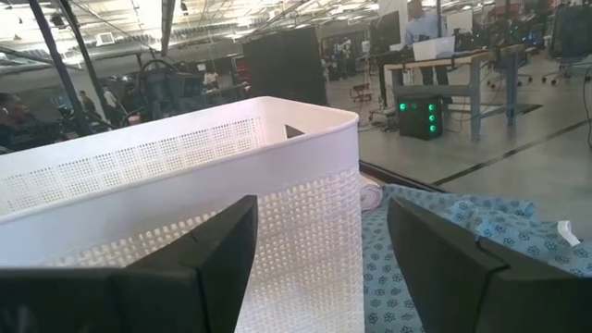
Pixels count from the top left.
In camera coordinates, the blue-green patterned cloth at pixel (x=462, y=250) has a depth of 65 mm.
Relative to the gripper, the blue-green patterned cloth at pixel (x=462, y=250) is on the right.
